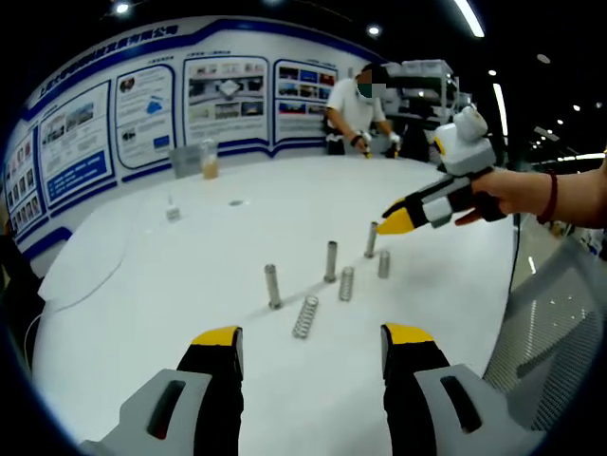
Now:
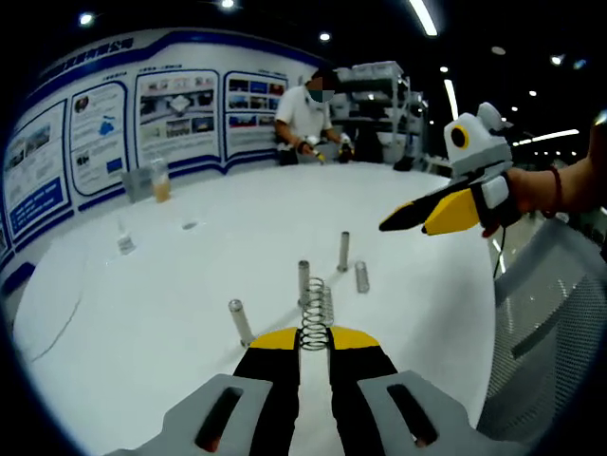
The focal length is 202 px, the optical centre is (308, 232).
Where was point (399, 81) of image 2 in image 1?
[449, 81]
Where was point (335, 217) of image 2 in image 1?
[370, 206]
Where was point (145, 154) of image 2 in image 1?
[193, 133]
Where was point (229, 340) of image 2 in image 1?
[260, 300]
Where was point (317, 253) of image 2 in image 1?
[349, 238]
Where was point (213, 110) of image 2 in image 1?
[263, 96]
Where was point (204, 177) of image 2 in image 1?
[252, 158]
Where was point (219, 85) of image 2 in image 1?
[269, 72]
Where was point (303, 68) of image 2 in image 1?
[354, 60]
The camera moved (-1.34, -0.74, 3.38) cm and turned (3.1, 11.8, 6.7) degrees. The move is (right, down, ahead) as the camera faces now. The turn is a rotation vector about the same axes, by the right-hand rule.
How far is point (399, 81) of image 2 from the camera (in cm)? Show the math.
Match in image 1: (449, 81)
Lens distortion: too large to triangulate
Depth by eye ≈ 172.8 cm
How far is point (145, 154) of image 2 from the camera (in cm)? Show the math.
Match in image 1: (193, 133)
Lens distortion: too large to triangulate
Depth by eye ≈ 137.2 cm
